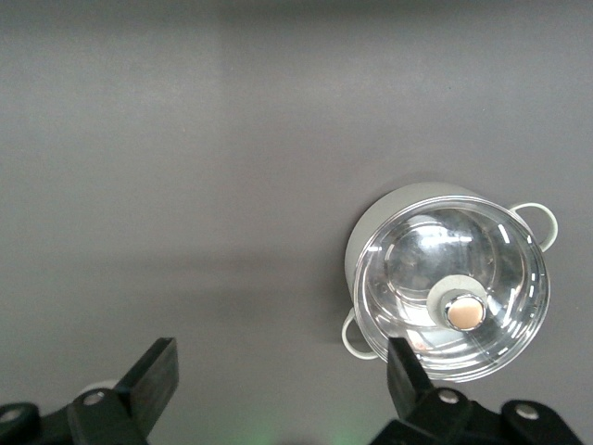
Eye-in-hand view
- Given the spot at pixel (x=369, y=111) and the spot at pixel (x=125, y=299), return the one farther from the camera.
- the spot at pixel (x=125, y=299)
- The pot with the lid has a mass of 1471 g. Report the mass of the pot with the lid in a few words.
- 1471 g
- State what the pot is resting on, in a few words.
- A plain grey surface
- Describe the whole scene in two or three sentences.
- A white pot with two looped handles and a clear lid sits on a plain grey surface. The lid has a round knob with a tan centre, and bright reflections show on it. Two black gripper fingers reach in from the bottom edge of the photo.
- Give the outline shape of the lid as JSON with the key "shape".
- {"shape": "round"}
- Is the pot seen at (x=448, y=281) nearer the camera than the spot at pixel (x=569, y=109), or is it the reverse?
- the pot seen at (x=448, y=281)
